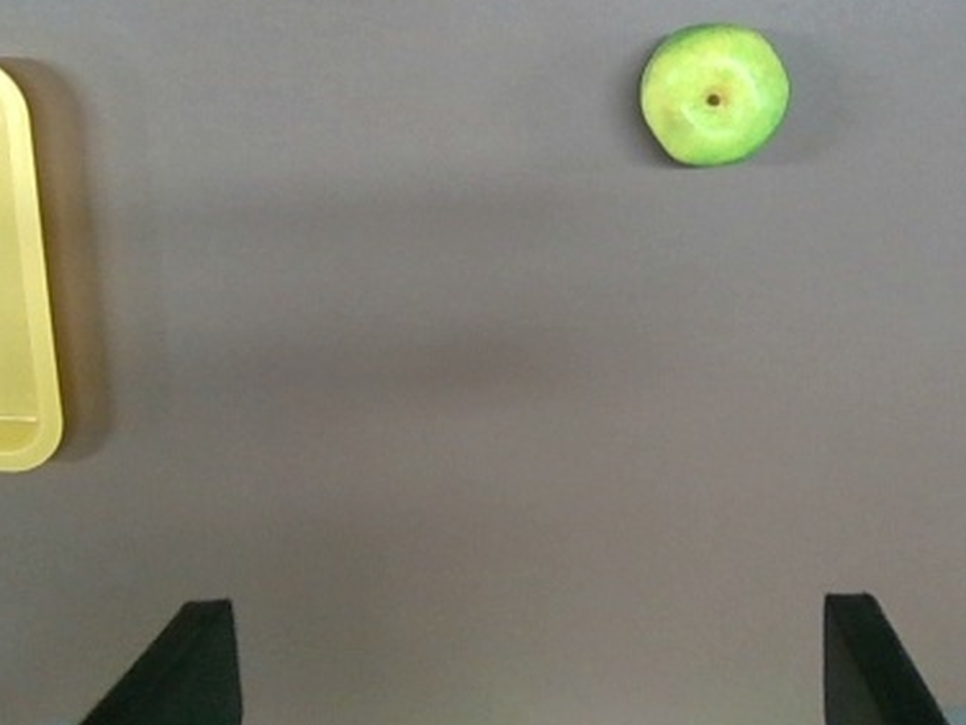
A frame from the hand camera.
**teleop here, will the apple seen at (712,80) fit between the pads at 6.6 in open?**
yes

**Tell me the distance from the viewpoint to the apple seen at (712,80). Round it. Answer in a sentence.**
Relative to the camera, the apple seen at (712,80) sits at a depth of 53 cm.

